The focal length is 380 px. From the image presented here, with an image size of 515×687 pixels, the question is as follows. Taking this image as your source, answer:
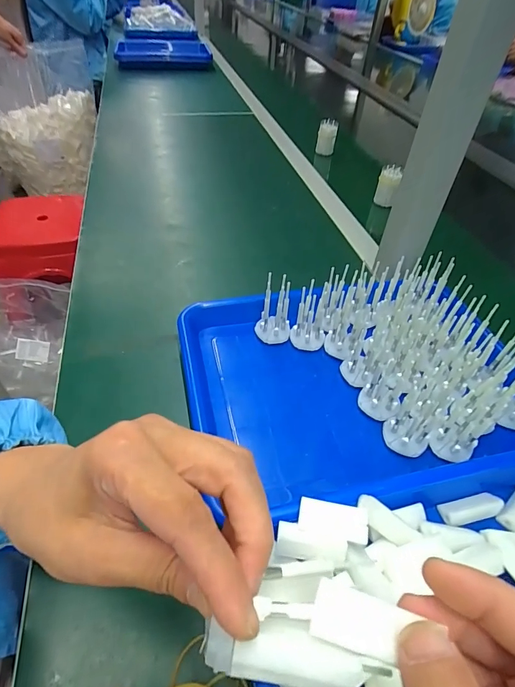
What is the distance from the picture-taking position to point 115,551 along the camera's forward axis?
151mm

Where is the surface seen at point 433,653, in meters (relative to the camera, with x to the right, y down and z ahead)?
(0.057, 0.100, 0.123)

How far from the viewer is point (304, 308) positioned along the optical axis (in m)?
0.40

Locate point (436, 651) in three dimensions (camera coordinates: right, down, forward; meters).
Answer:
(0.058, 0.099, 0.123)

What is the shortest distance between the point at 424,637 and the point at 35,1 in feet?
9.12

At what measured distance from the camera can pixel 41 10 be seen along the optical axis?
190.7cm

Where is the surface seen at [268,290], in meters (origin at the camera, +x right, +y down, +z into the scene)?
(0.011, -0.055, 0.398)

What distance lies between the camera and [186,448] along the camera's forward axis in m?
0.16

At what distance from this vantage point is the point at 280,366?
16.21 inches

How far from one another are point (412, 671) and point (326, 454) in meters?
0.21

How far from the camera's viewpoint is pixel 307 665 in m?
0.14

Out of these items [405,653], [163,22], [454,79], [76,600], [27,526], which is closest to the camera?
[405,653]

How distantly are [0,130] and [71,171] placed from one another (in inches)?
10.19

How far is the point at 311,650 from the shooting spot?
0.14 m

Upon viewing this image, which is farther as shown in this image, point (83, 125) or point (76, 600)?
point (83, 125)

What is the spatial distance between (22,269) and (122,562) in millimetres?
1150

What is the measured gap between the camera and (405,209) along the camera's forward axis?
0.47 metres

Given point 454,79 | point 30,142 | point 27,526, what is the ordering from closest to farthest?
1. point 27,526
2. point 454,79
3. point 30,142

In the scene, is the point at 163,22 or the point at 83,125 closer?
the point at 83,125

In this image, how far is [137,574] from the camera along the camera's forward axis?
15.0 centimetres

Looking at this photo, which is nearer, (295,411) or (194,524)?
(194,524)

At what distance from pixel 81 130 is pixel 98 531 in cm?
168.7

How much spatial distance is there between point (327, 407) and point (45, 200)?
122.9 cm
